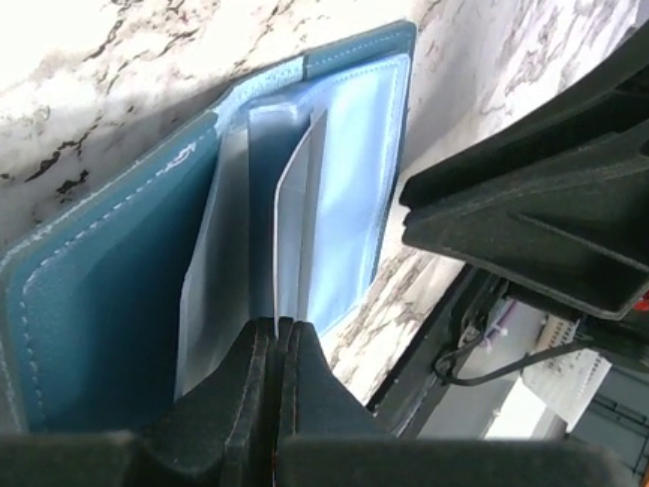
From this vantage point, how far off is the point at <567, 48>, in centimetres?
The point at <567, 48> sits about 38.9 centimetres away.

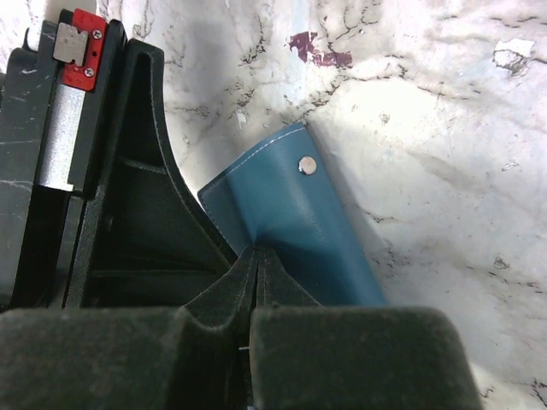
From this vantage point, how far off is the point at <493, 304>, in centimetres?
The point at <493, 304> sits about 10.3 centimetres away.

